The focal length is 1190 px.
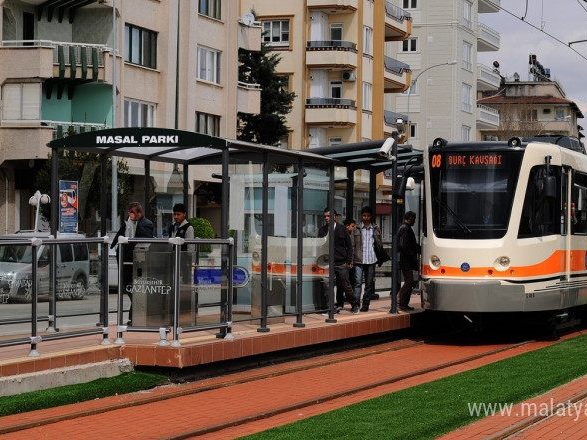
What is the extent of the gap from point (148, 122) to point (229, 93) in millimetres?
7073

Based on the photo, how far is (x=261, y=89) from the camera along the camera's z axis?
58783mm

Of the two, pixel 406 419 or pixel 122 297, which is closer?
pixel 406 419

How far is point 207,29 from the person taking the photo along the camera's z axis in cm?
5179

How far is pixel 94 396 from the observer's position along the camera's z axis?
12854 mm

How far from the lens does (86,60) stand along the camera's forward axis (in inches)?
1739

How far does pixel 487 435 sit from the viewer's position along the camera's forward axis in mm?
10537

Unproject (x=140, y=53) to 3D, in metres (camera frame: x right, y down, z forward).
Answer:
(-6.13, -6.67, 47.51)

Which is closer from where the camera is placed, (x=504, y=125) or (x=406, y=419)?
(x=406, y=419)

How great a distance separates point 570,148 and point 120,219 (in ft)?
84.9

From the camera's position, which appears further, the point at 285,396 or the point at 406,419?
the point at 285,396

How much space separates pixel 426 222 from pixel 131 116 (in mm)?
28454

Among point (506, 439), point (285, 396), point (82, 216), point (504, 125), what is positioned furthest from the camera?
point (504, 125)

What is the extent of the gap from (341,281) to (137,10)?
29.1 metres

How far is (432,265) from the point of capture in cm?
1978

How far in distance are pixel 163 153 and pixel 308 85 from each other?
49.4m

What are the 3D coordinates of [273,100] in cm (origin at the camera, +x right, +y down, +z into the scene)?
(-102, -607, 6022)

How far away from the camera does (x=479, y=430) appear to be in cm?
1083

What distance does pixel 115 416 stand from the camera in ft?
38.7

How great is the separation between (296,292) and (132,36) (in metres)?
31.3

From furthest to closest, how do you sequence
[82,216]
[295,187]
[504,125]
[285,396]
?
[504,125], [82,216], [295,187], [285,396]

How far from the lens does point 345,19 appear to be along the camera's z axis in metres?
66.5

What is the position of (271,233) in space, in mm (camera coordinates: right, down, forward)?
(-309, 190, 16672)
